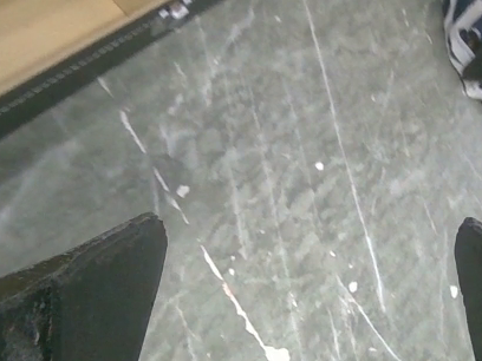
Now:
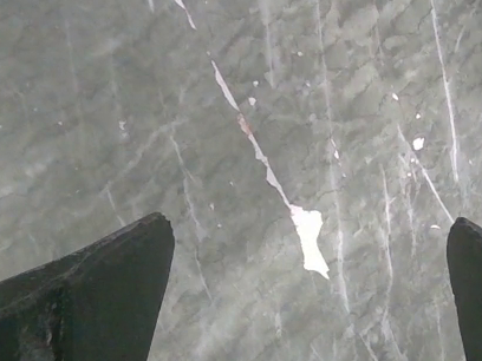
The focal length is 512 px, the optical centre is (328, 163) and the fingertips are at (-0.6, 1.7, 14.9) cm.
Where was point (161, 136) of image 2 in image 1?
[169, 306]
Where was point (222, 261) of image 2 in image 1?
out of view
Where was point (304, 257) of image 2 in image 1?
out of view
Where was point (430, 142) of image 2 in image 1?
[361, 285]
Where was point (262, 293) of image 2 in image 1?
out of view
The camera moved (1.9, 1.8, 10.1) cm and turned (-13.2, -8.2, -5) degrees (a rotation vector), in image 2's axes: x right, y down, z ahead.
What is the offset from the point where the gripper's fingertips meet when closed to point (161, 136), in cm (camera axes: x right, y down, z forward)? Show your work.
In image 1: (169, 306)
Lens distortion: small
Corrected for the turn = (169, 306) rotated by (13.2, 8.2, 5) degrees = (244, 172)
Disparity in x = 244 − 161 = 83 px
Pixels from centre = 244 − 328 = -84 px
Depth = (focal length × move right − pixels from centre × move ahead) ÷ disparity = (512 × 1.9 − (-84) × 10.1) ÷ 83 = (972.8 − (-848.4)) ÷ 83 = 1821.2 ÷ 83 = 21.9 cm
Right of the camera = (x − centre x) × depth ÷ focal length = (161 − 328) × 21.9 ÷ 512 = -7.1 cm
Down from the camera = (y − centre y) × depth ÷ focal length = (136 − 163) × 21.9 ÷ 512 = -1.2 cm
Offset = (right, down, depth) − fingertips = (-7.1, -1.2, 21.9) − (-0.6, 1.7, 14.9) = (-6.5, -2.9, 7.0) cm
Is that point where the fingertips would close? no
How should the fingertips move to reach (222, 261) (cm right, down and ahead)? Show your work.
In image 1: out of view, so can't triangulate
Depth by eye ≈ 22.5 cm
Right of the camera = (x − centre x) × depth ÷ focal length = (222 − 328) × 22.5 ÷ 512 = -4.7 cm
Down from the camera = (y − centre y) × depth ÷ focal length = (261 − 163) × 22.5 ÷ 512 = 4.3 cm
Offset = (right, down, depth) − fingertips = (-4.7, 4.3, 22.5) − (-0.6, 1.7, 14.9) = (-4.1, 2.6, 7.6) cm
Is that point where the fingertips would close? no
